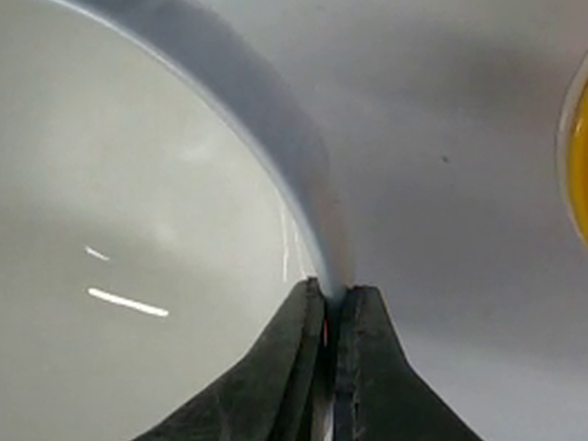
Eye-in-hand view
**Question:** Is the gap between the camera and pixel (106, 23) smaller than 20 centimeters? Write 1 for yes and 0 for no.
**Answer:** 1

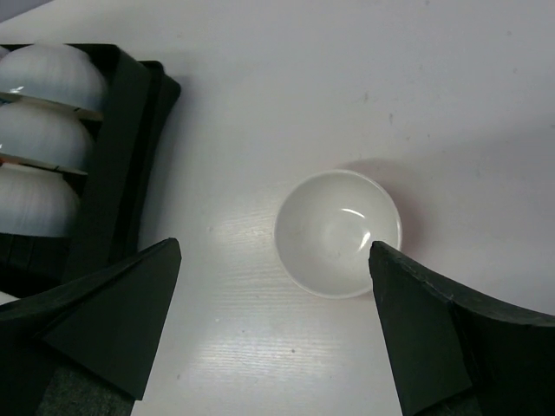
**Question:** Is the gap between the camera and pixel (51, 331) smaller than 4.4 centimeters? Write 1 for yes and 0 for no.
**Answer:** 0

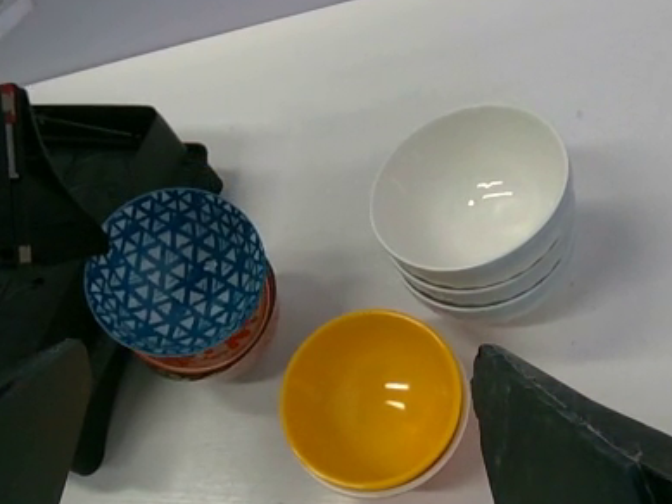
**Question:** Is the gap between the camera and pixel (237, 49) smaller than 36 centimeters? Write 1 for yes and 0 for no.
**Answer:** 0

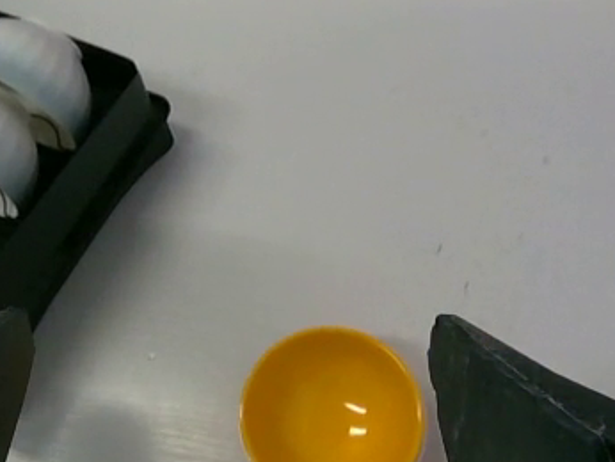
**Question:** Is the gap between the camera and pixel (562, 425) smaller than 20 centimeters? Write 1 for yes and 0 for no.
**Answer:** 1

